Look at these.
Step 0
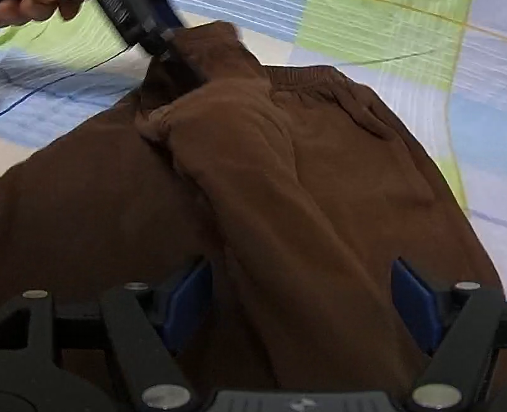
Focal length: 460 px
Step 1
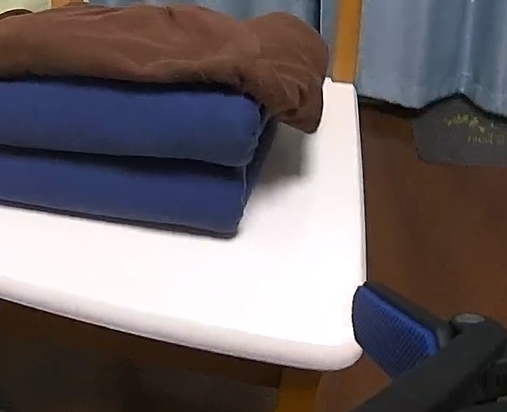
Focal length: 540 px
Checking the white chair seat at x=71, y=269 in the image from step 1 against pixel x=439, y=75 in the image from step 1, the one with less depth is the white chair seat at x=71, y=269 in the image from step 1.
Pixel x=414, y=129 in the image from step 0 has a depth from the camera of 14.7 inches.
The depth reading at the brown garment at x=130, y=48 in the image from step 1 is 11.5 inches.
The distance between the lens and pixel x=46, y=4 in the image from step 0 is 10.1 inches.
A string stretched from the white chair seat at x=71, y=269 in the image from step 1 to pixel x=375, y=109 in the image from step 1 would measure 46.4 inches.
